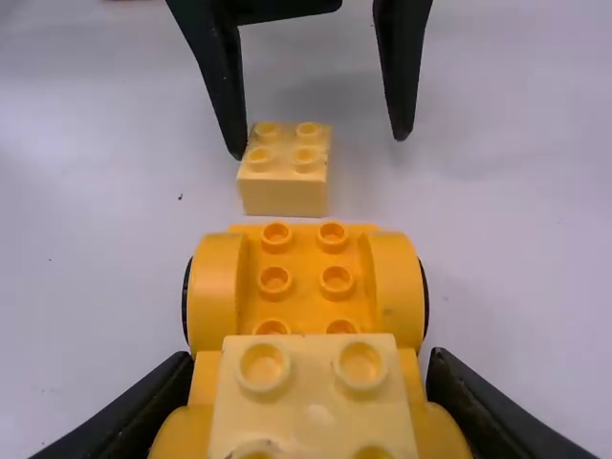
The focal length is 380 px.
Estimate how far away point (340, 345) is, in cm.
6.7
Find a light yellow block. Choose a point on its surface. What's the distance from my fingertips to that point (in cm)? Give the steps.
Where the fingertips would meet: at (309, 371), depth ≈ 9.5 cm
Light yellow block: at (300, 396), depth ≈ 6.2 cm
Ahead = object depth - fingertip depth = 6.2 - 9.5 = -3.3 cm
Right of the fingertips ≈ -0.2 cm
Down from the fingertips ≈ -0.8 cm
Straight-line distance = √(ahead² + right² + down²) = √((-3.3)² + (-0.2)² + (-0.8)²) = 3.4 cm
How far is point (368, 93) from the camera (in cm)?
20.4
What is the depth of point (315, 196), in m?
0.139
